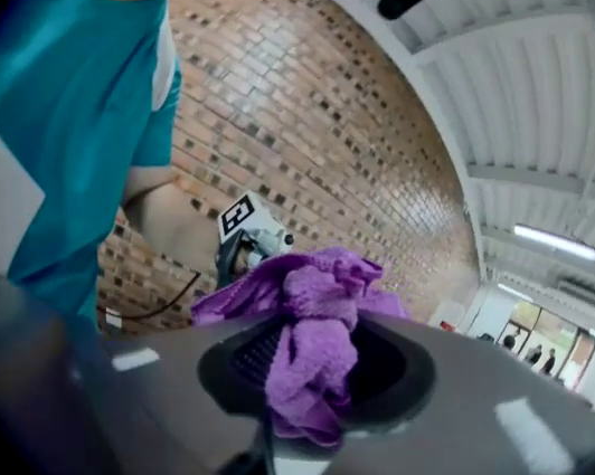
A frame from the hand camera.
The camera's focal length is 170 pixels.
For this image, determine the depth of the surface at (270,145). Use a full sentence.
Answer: The camera's distance to the surface at (270,145) comes out to 24.7 inches.
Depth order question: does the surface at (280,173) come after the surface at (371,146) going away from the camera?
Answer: No
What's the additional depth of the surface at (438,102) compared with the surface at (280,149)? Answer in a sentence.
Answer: Taking the surface at (280,149) as the reference, the surface at (438,102) is farther away by 13.7 inches.
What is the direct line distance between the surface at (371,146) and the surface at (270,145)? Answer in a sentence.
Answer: In the real scene, the surface at (371,146) and the surface at (270,145) are separated by 21.6 inches, point to point.
